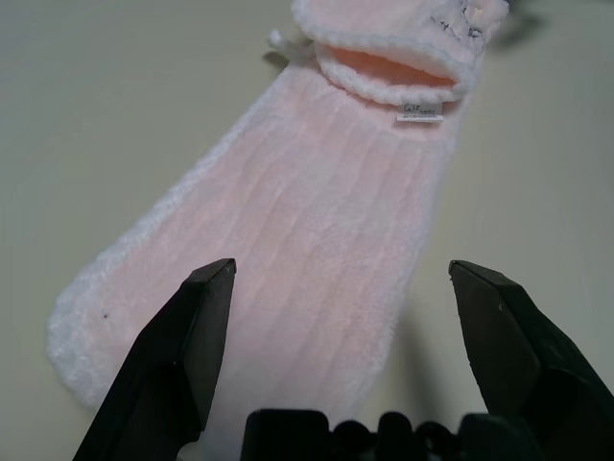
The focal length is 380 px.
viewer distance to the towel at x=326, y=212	8 inches
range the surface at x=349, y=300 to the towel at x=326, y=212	2 inches
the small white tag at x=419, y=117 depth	9 inches
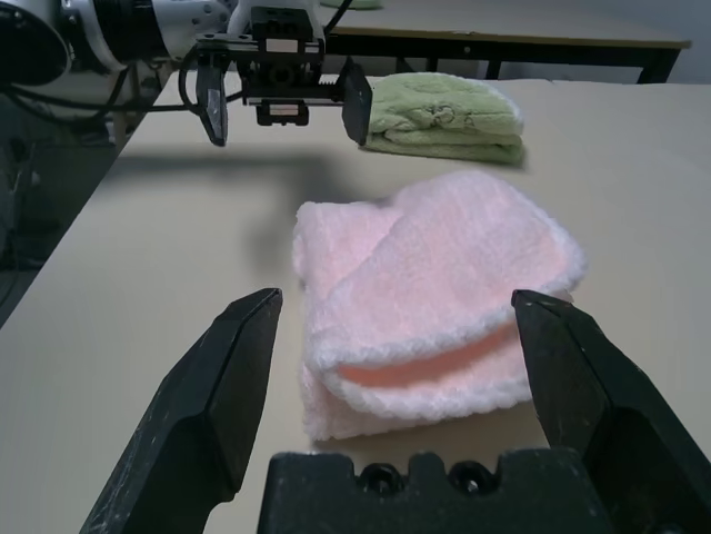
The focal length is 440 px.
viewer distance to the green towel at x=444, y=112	17 inches
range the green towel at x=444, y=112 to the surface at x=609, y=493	15 inches
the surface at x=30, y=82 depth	13 inches
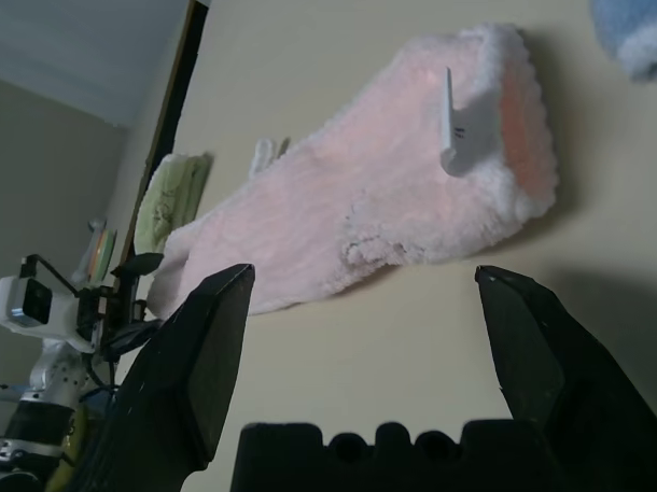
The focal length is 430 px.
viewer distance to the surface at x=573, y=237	5 inches
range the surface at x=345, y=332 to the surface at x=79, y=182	89 inches
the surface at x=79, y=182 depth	82 inches
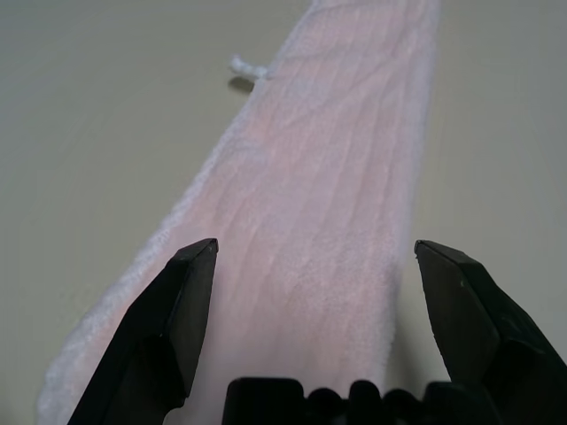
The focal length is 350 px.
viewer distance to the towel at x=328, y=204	7 inches
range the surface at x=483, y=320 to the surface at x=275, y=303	4 inches
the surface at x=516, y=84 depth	9 inches
